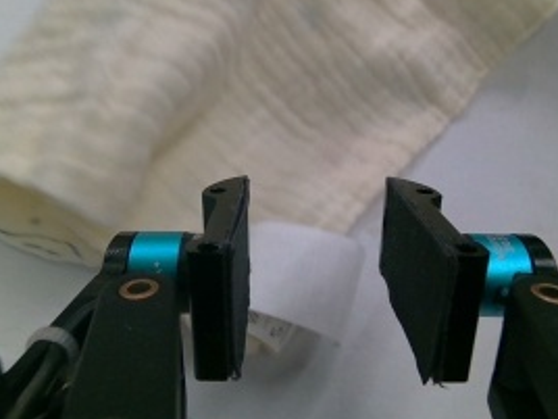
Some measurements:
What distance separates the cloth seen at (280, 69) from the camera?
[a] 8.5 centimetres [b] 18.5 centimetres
b

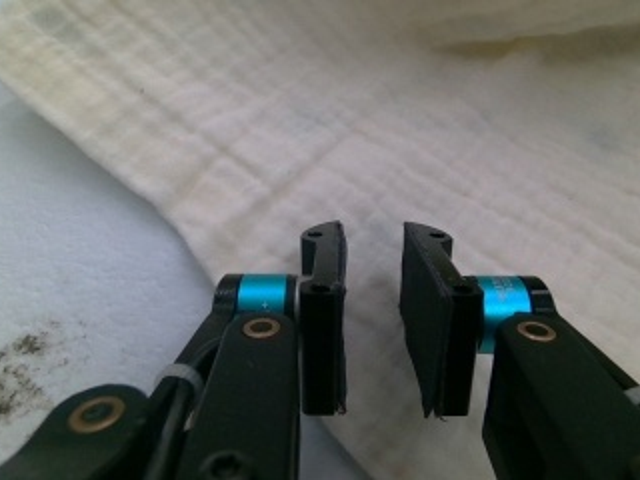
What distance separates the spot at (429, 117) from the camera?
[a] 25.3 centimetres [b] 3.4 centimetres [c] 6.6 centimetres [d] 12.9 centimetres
d

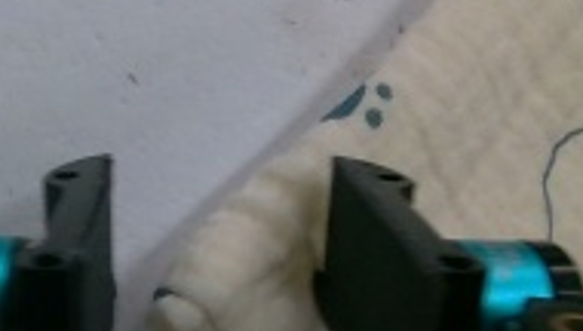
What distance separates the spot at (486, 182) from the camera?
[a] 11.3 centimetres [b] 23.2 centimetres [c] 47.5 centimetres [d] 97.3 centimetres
a

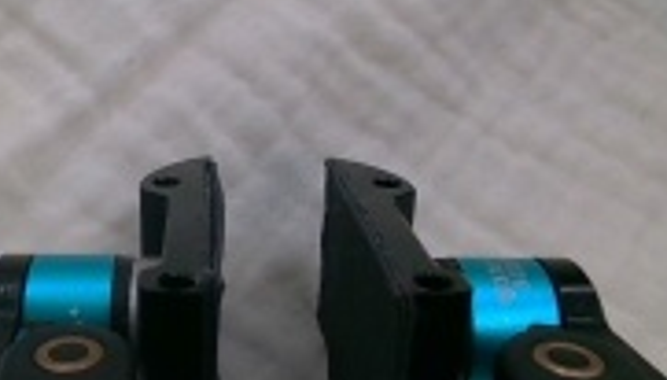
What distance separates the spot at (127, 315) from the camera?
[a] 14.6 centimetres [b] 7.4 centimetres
b

